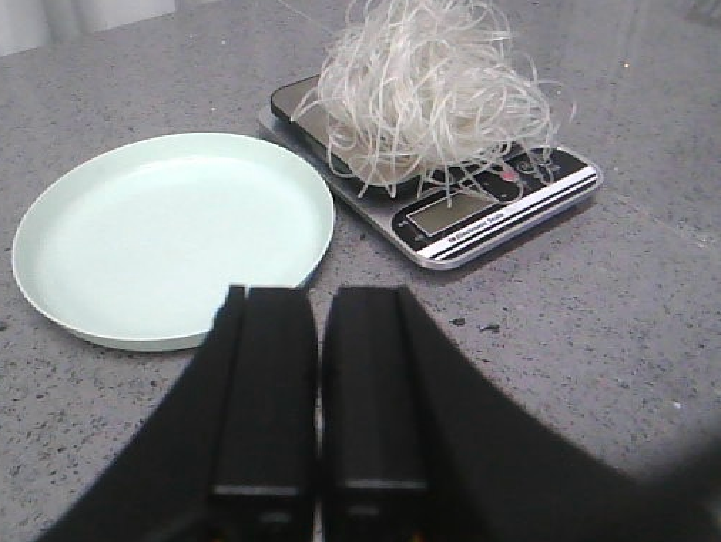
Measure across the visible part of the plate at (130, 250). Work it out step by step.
Real size ≈ 18.0 cm
Opposite edges: (40, 312), (301, 159)
Apparent size = √((301 - 40)² + (312 - 159)²) = 303 px
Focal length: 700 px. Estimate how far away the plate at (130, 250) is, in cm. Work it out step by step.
Distance from the camera = focal length × real size / apparent size = 700 × 18.0 / 303 = 41.6 cm
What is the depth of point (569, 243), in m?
0.413
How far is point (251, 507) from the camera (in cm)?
7.1
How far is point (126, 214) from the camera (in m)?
0.441
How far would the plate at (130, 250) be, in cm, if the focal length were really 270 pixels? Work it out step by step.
Distance from the camera = focal length × real size / apparent size = 270 × 18.0 / 303 = 16.0 cm
